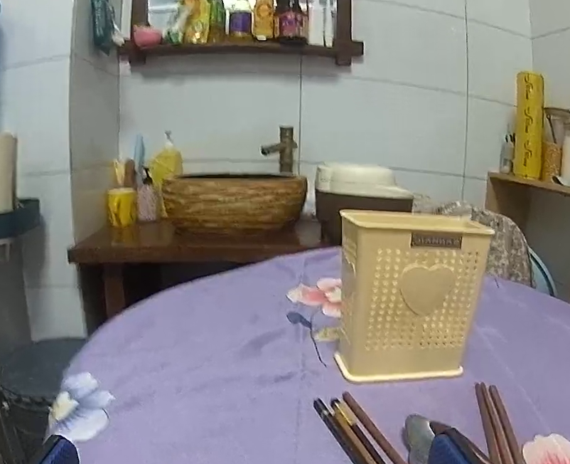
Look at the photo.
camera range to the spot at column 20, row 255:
98.4 centimetres
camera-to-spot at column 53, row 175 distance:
97.1 centimetres
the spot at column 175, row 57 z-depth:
132.5 centimetres
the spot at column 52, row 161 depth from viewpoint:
96.4 centimetres
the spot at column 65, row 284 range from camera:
102.1 centimetres
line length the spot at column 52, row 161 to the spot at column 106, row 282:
33.7 centimetres
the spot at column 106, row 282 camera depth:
99.1 centimetres
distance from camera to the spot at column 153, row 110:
135.0 centimetres
